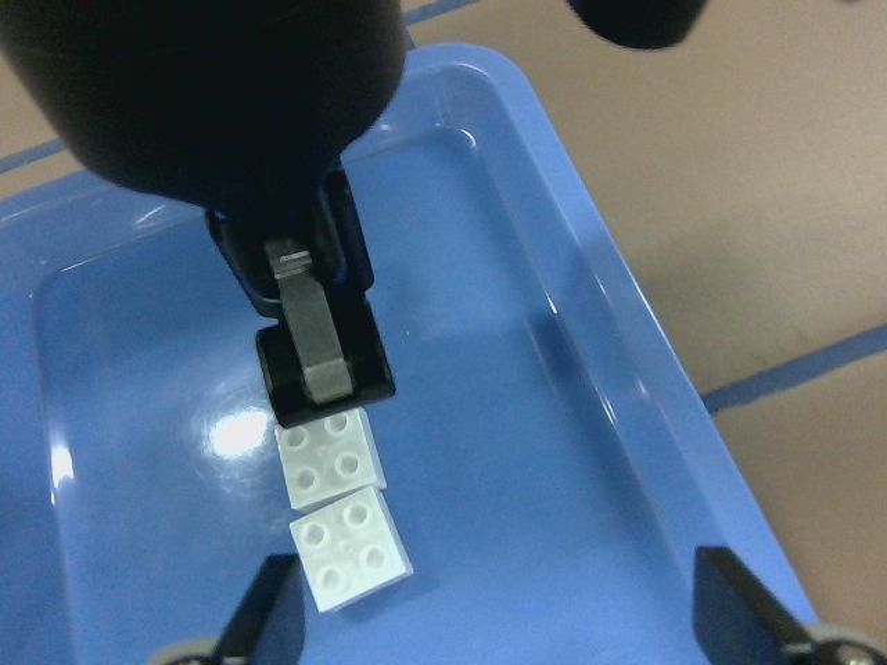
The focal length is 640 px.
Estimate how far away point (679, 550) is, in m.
0.227
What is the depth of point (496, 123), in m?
0.276
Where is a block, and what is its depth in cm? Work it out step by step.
Position in the image: (349, 546)
Edge pixels: (328, 506), (369, 594)
Apparent size = √((369 - 328)² + (594 - 506)²) = 97 px
Real size ≈ 3.2 cm
Distance = focal length × real size / apparent size = 640 × 3.2 / 97 = 21.1 cm
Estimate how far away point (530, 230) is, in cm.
27.2
